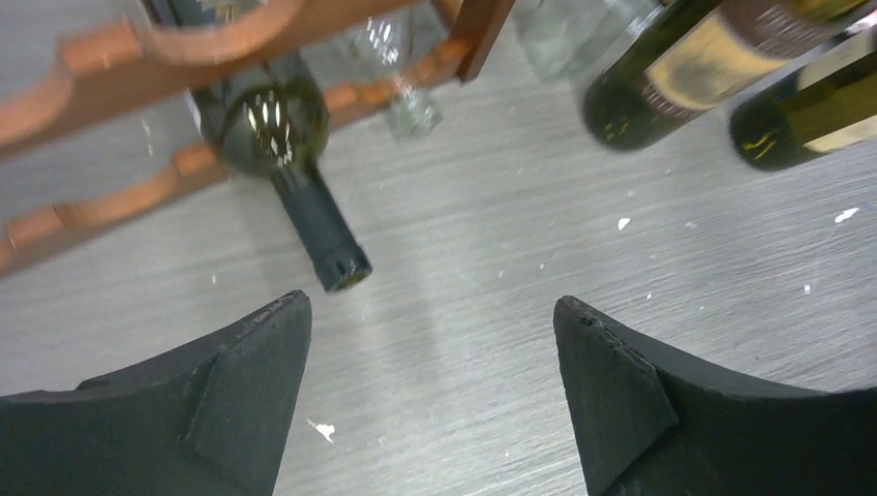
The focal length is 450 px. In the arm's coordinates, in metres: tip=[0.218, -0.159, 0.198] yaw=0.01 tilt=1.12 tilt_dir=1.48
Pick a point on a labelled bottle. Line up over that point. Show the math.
Labelled bottle: at (260, 113)
Spot straight below the gripper: (383, 334)
Gap right in the picture: about -0.080 m
Gap up in the picture: about 0.116 m
Picture right, in the arm's axes = (cos(yaw), sin(yaw)) = (cos(0.01), sin(0.01)) = (1.000, 0.010)
Picture up, in the arm's axes = (-sin(yaw), cos(yaw)) = (-0.010, 1.000)
Move = gap right * picture right + gap up * picture up = -0.080 * (1.000, 0.010) + 0.116 * (-0.010, 1.000) = (-0.081, 0.115) m
Goal = tip + move = (0.218, -0.159) + (-0.081, 0.115) = (0.137, -0.044) m
Distance to move = sqrt((-0.081)^2 + 0.115^2) = 0.141 m
Lined up before moving (within 0.02 m)? 0.141 >= 0.02, so no
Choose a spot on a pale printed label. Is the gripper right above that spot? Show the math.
Pale printed label: at (856, 47)
Spot straight below the gripper: (383, 334)
Gap right in the picture: about 0.309 m
Gap up in the picture: about 0.191 m
Picture right, in the arm's axes = (cos(yaw), sin(yaw)) = (cos(0.01), sin(0.01)) = (1.000, 0.010)
Picture up, in the arm's axes = (-sin(yaw), cos(yaw)) = (-0.010, 1.000)
Move = gap right * picture right + gap up * picture up = 0.309 * (1.000, 0.010) + 0.191 * (-0.010, 1.000) = (0.307, 0.194) m
Goal = tip + move = (0.218, -0.159) + (0.307, 0.194) = (0.525, 0.035) m
Distance to move = sqrt(0.307^2 + 0.194^2) = 0.363 m
Lined up (within 0.02 m)? 0.363 >= 0.02, so no
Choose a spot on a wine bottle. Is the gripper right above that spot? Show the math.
Wine bottle: at (811, 116)
Spot straight below the gripper: (383, 334)
Gap right in the picture: about 0.316 m
Gap up in the picture: about 0.163 m
Picture right, in the arm's axes = (cos(yaw), sin(yaw)) = (cos(0.01), sin(0.01)) = (1.000, 0.010)
Picture up, in the arm's axes = (-sin(yaw), cos(yaw)) = (-0.010, 1.000)
Move = gap right * picture right + gap up * picture up = 0.316 * (1.000, 0.010) + 0.163 * (-0.010, 1.000) = (0.314, 0.166) m
Goal = tip + move = (0.218, -0.159) + (0.314, 0.166) = (0.532, 0.007) m
Distance to move = sqrt(0.314^2 + 0.166^2) = 0.355 m
Lined up (within 0.02 m)? 0.355 >= 0.02, so no
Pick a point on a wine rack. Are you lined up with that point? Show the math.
Wine rack: at (126, 64)
Spot straight below the gripper: (383, 334)
Gap right in the picture: about -0.118 m
Gap up in the picture: about 0.096 m
Picture right, in the arm's axes = (cos(yaw), sin(yaw)) = (cos(0.01), sin(0.01)) = (1.000, 0.010)
Picture up, in the arm's axes = (-sin(yaw), cos(yaw)) = (-0.010, 1.000)
Move = gap right * picture right + gap up * picture up = -0.118 * (1.000, 0.010) + 0.096 * (-0.010, 1.000) = (-0.119, 0.095) m
Goal = tip + move = (0.218, -0.159) + (-0.119, 0.095) = (0.099, -0.064) m
Distance to move = sqrt((-0.119)^2 + 0.095^2) = 0.152 m
Lined up (within 0.02 m)? 0.152 >= 0.02, so no
